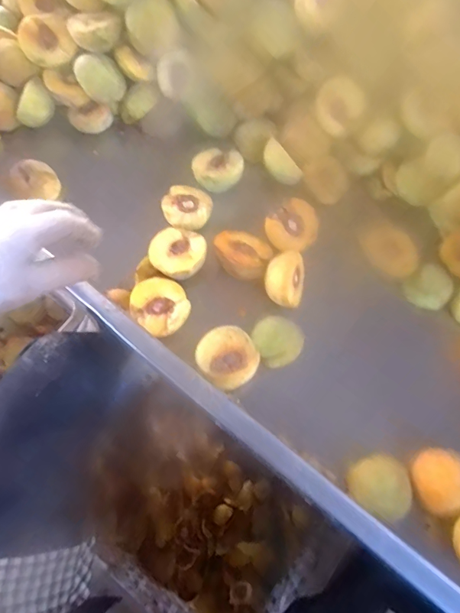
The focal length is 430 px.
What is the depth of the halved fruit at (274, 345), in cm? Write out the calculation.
Opposite edges: (250, 337), (304, 337)
Actual size ≈ 5.7 cm
Size in the image = 304 − 250 = 54 px
Distance from the camera = focal length × actual size ÷ size in the image = 430 × 5.7 ÷ 54 = 45.4 cm
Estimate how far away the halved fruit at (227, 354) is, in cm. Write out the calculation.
Opposite edges: (205, 334), (250, 379)
Actual size ≈ 6.3 cm
Size in the image = √((250 − 205)² + (379 − 334)²) = 64 px
Distance from the camera = focal length × actual size ÷ size in the image = 430 × 6.3 ÷ 64 = 42.3 cm
